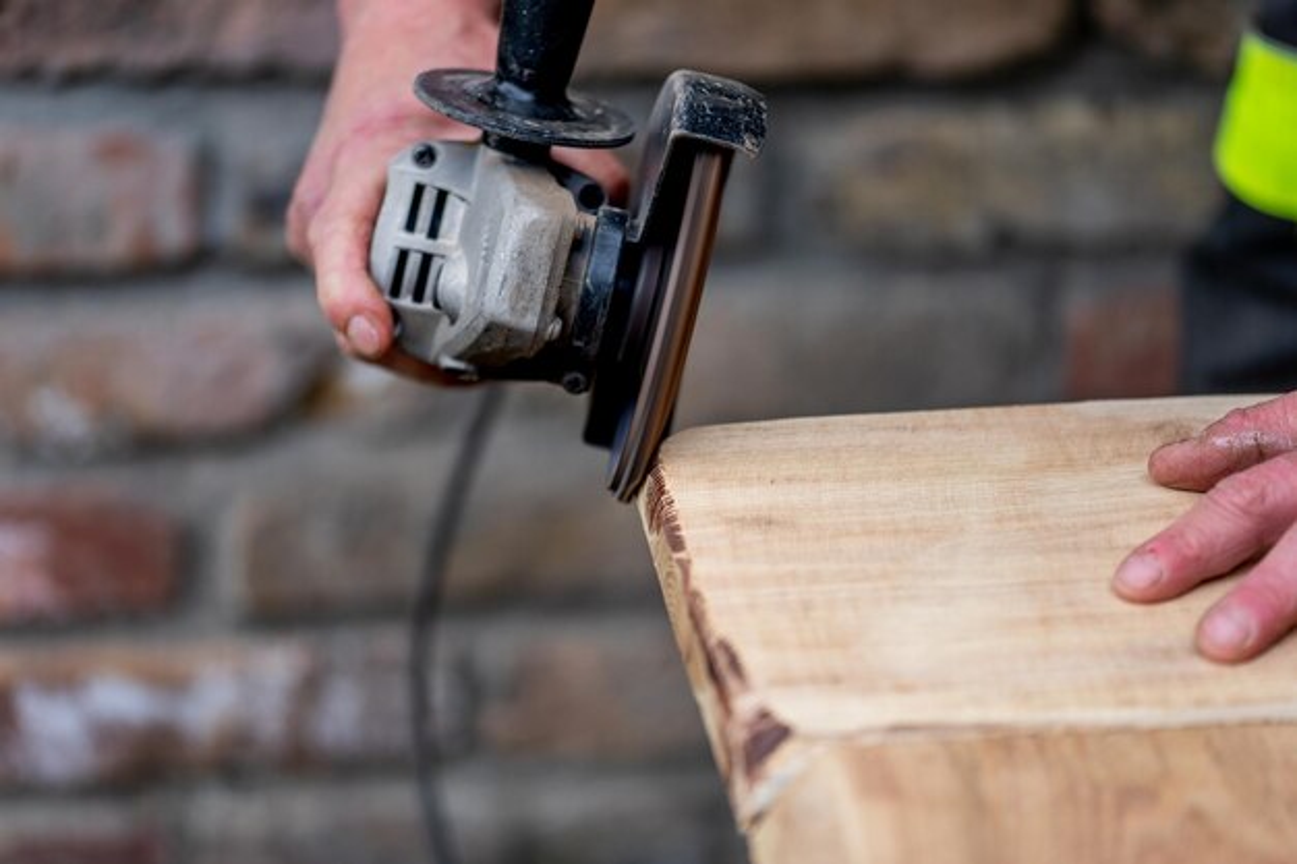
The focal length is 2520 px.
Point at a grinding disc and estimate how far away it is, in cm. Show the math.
Location: (666, 326)
Endpoints: (620, 500), (711, 152)
Apparent size = √((711 - 620)² + (500 - 152)²) = 360 px
Actual size ≈ 12.0 cm
Depth = focal length · actual size / apparent size = 2520 · 12.0 / 360 = 84.0 cm
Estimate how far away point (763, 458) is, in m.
0.85
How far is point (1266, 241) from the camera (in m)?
1.19
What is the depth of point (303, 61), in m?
1.24
